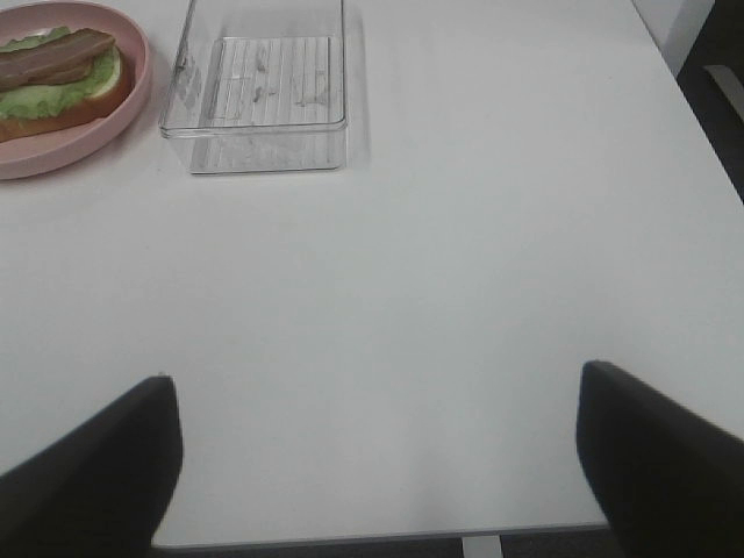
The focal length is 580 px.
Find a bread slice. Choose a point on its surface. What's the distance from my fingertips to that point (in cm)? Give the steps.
Where the fingertips would meet: at (373, 408), depth ≈ 12.0 cm
Bread slice: at (99, 105), depth ≈ 46.9 cm
Ahead = object depth - fingertip depth = 46.9 - 12.0 = 34.9 cm
Right of the fingertips ≈ -21.8 cm
Down from the fingertips ≈ -15.3 cm
Straight-line distance = √(ahead² + right² + down²) = √(34.9² + (-21.8)² + (-15.3)²) = 43.9 cm
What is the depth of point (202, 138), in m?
0.412
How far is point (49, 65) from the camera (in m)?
0.471
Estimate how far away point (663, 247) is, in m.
0.396
